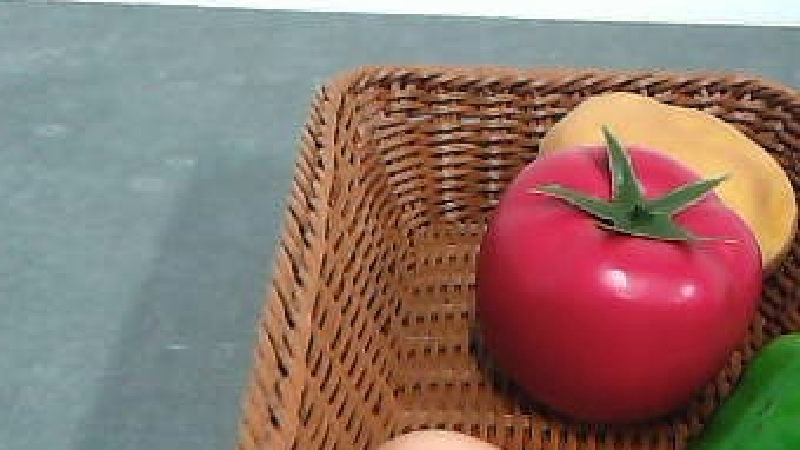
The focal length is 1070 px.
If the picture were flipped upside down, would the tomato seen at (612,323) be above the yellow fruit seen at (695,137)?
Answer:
yes
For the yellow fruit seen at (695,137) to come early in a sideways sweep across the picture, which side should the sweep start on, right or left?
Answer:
right
